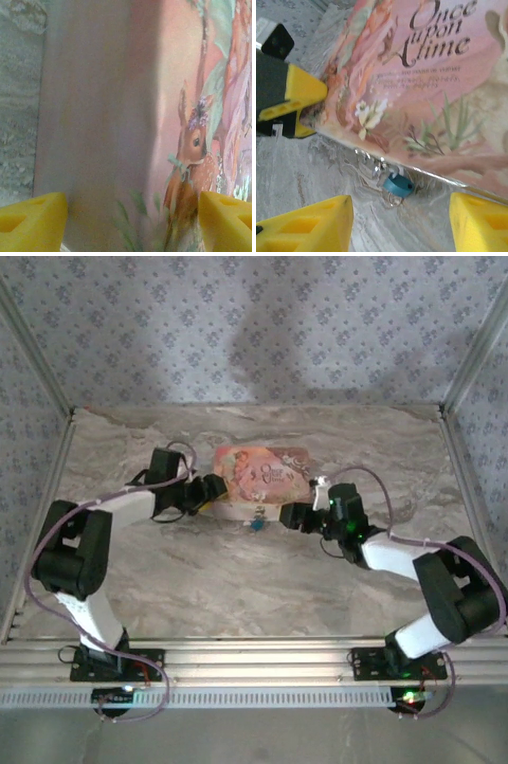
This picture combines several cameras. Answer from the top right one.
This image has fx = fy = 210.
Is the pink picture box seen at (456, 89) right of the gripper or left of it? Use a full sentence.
Compared with the jaws, the pink picture box seen at (456, 89) is off to the right.
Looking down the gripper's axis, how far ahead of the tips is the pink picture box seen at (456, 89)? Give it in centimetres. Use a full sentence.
The along-axis distance from the fingertips to the pink picture box seen at (456, 89) works out to 2.9 cm.
